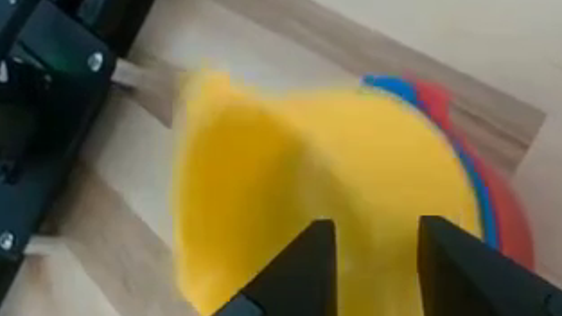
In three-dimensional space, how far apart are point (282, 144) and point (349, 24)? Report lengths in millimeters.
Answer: 113 millimeters
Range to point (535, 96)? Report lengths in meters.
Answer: I'd say 0.188 meters.
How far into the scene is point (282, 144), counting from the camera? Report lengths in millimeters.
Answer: Depth: 142 millimeters.
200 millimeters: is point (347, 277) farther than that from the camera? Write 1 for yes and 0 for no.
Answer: 0
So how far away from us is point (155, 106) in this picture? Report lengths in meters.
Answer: Point (155, 106) sits about 0.302 meters away.
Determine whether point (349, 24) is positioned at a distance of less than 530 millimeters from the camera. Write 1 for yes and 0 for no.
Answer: 1
